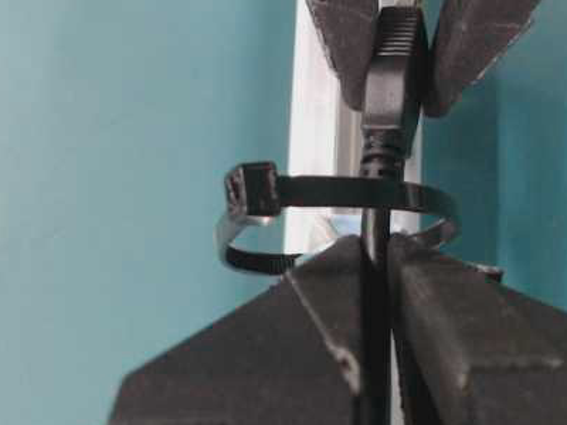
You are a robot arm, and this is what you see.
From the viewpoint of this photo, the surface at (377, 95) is 0.157 metres away.
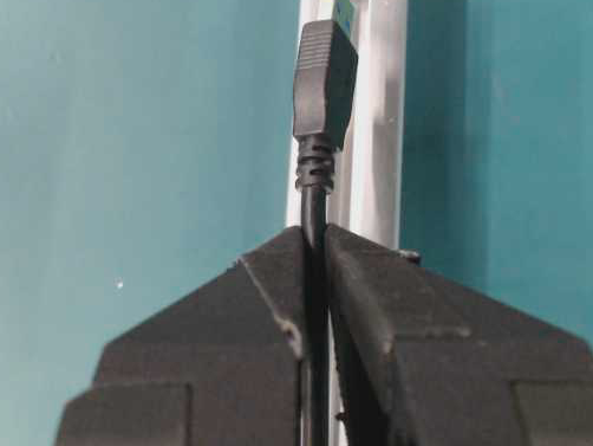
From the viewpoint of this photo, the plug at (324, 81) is 0.157 metres away.
